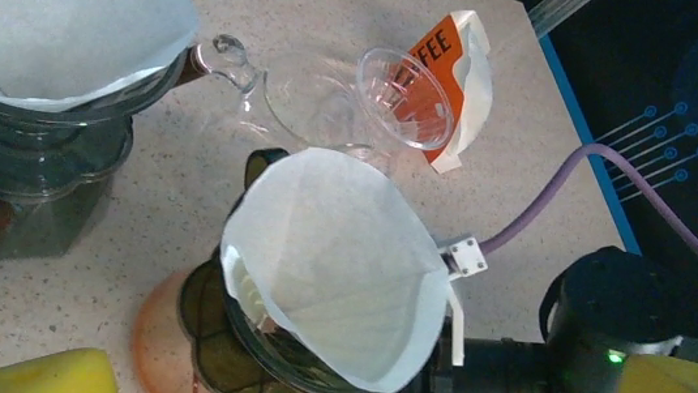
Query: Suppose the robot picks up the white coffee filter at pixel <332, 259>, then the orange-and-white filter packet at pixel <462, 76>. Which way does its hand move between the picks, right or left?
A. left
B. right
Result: B
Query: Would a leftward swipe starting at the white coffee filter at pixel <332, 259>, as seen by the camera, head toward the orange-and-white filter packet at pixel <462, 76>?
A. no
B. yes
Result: A
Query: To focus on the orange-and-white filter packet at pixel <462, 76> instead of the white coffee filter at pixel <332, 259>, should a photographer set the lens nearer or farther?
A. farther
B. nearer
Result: A
